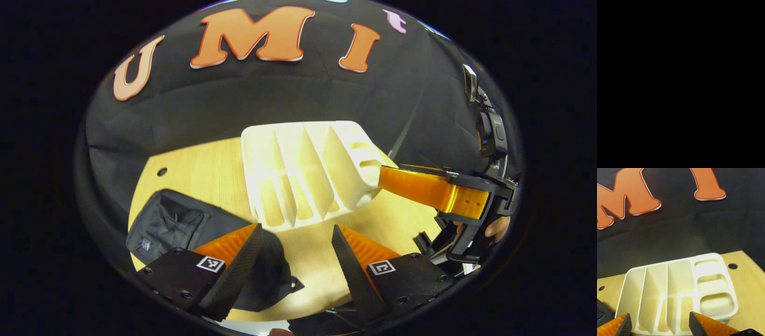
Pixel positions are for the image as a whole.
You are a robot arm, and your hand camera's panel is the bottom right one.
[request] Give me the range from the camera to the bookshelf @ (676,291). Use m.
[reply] 0.460 meters
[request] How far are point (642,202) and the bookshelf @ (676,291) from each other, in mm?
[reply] 469 millimeters
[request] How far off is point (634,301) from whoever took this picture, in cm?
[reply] 39.5 centimeters
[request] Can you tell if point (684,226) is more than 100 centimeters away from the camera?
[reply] no
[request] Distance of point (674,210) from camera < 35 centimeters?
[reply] no
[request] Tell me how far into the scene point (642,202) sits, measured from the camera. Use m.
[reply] 0.443 meters
